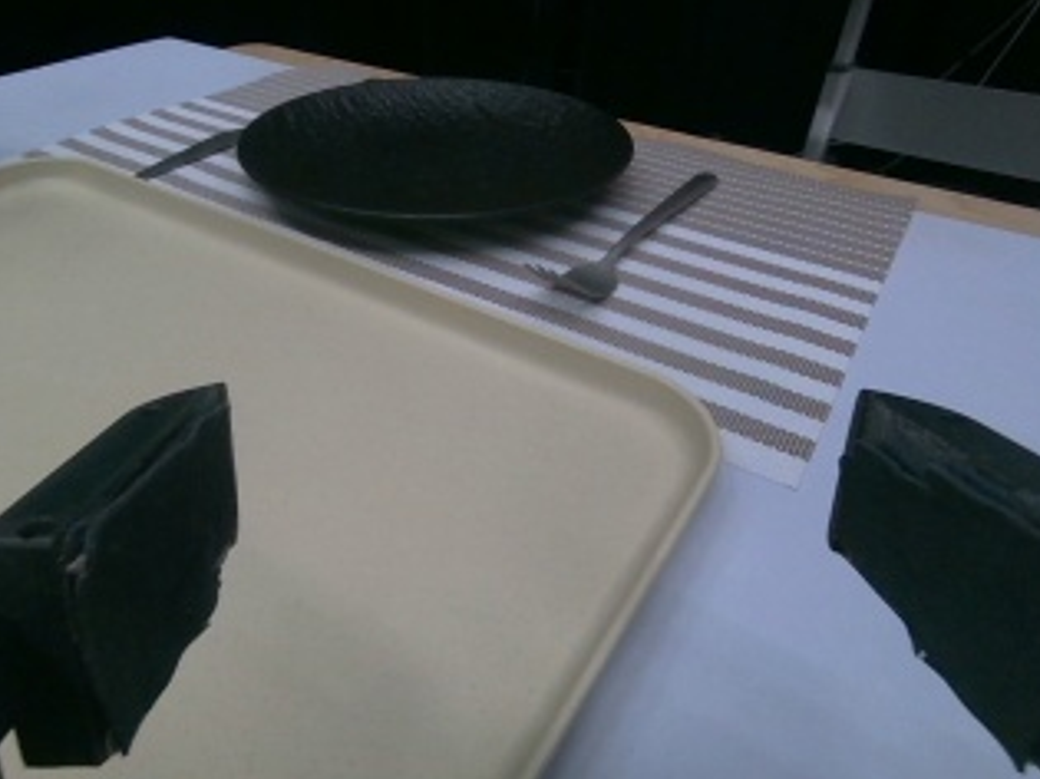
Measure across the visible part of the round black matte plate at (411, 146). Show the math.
Real span ≈ 20.2 cm
Edge pixels: (239, 150), (632, 150)
Apparent span = 632 - 239 = 393 px
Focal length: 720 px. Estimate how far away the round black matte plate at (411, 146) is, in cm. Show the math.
Distance from the camera = focal length × real span / apparent span = 720 × 20.2 / 393 = 37.0 cm
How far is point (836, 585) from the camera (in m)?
0.188
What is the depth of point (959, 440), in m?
0.075
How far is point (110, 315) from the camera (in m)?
0.279
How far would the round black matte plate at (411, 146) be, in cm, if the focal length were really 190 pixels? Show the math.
Distance from the camera = focal length × real span / apparent span = 190 × 20.2 / 393 = 9.8 cm
